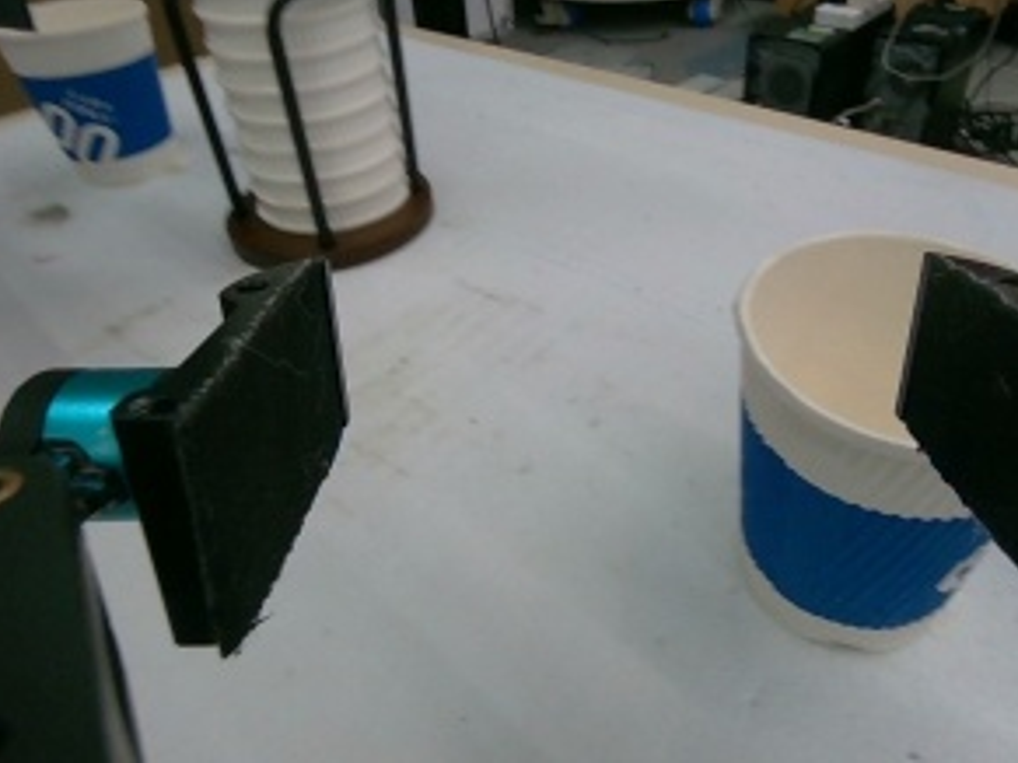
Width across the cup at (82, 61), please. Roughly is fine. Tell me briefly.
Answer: Looks like 66 mm.
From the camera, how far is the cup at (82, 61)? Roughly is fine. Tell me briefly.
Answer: Looks like 405 mm.
